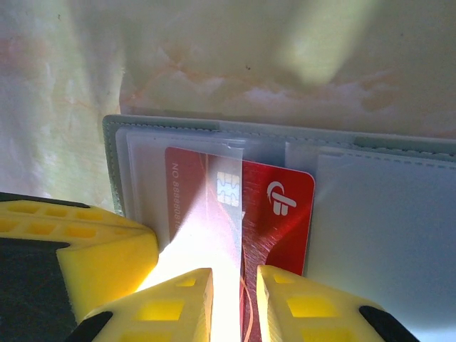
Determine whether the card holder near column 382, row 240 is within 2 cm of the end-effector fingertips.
no
